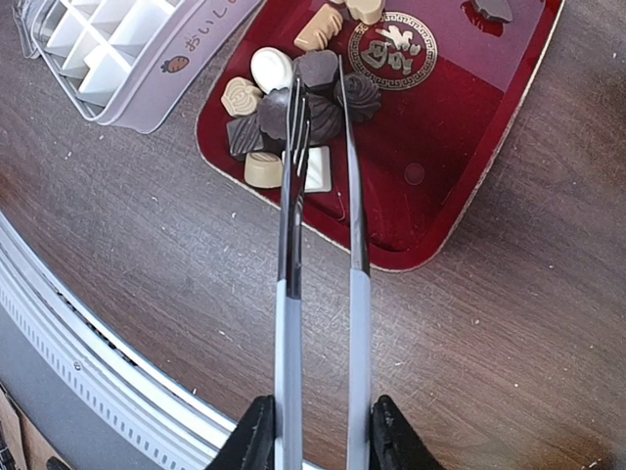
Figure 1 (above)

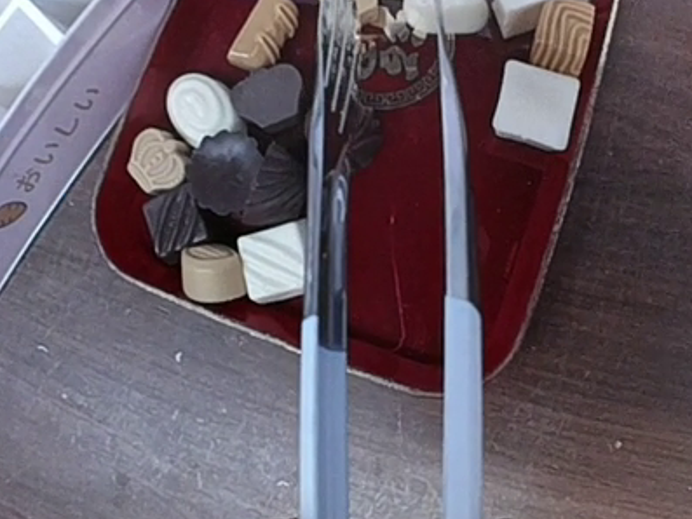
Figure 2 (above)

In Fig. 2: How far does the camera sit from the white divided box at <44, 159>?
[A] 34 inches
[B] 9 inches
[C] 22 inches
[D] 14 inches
B
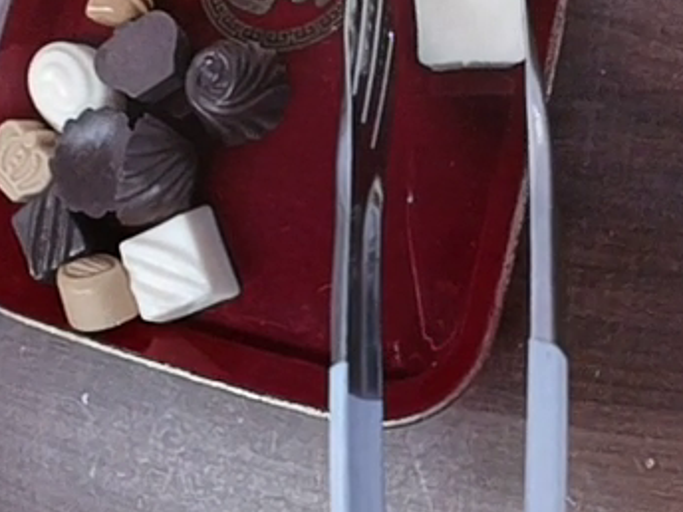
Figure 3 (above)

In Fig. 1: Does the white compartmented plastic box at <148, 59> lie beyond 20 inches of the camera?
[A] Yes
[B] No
B
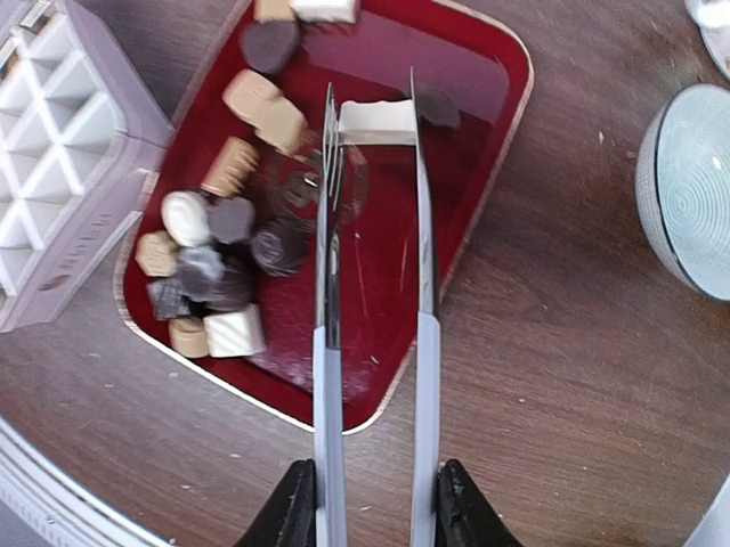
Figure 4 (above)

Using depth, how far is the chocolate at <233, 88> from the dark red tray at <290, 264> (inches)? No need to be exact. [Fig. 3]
2 inches
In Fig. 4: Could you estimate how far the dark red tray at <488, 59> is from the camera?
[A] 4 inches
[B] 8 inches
B
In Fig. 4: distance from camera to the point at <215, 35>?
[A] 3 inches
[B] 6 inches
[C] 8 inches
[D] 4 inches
C
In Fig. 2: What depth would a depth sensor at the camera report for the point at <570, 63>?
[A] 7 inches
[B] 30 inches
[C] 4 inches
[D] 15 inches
A
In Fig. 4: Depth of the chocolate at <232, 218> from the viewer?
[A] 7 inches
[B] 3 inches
A
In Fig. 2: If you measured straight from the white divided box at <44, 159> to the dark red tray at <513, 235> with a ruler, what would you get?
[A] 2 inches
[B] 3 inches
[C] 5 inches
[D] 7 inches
D
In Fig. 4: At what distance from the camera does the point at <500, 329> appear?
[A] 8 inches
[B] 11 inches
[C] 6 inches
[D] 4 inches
A
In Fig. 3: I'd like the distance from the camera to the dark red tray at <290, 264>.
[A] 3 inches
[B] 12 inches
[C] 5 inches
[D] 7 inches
D
